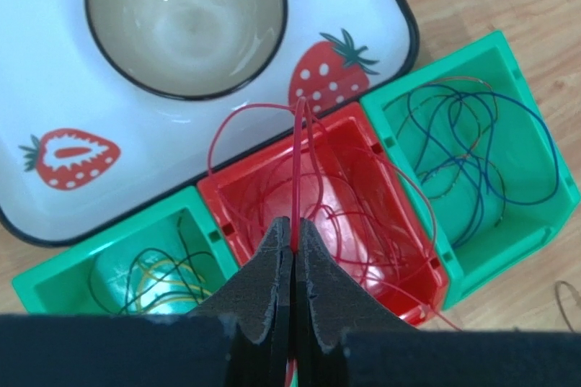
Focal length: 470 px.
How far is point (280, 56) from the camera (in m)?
0.382
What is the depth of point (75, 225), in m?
0.345
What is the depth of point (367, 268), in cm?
38.8
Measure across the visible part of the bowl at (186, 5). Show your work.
True size ≈ 12.8 cm
Edge pixels: (86, 4), (285, 4)
Size in the image = 285 − 86 = 199 px
